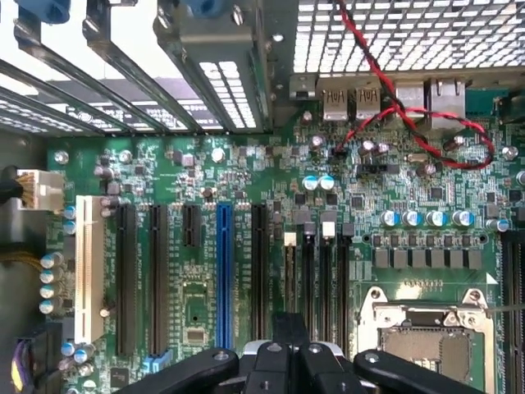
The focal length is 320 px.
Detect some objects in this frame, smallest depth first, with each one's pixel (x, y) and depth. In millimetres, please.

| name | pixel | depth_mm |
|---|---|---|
| red and black wire | [388, 88] | 84 |
| cylindrical capacitor | [455, 142] | 178 |
| cylindrical capacitor | [460, 217] | 180 |
| cylindrical capacitor | [495, 225] | 180 |
| cylindrical capacitor | [434, 218] | 181 |
| black expansion slot | [513, 266] | 181 |
| cylindrical capacitor | [410, 218] | 182 |
| cylindrical capacitor | [390, 217] | 182 |
| cylindrical capacitor | [326, 183] | 184 |
| cylindrical capacitor | [310, 183] | 186 |
| white PCI slot | [90, 225] | 186 |
| black expansion slot | [259, 212] | 186 |
| blue expansion slot | [225, 217] | 189 |
| cylindrical capacitor | [50, 290] | 192 |
| cylindrical capacitor | [85, 352] | 192 |
| black expansion slot | [158, 291] | 193 |
| black memory slot | [125, 256] | 193 |
| cylindrical capacitor | [52, 275] | 193 |
| cylindrical capacitor | [52, 305] | 194 |
| green motherboard | [207, 238] | 198 |

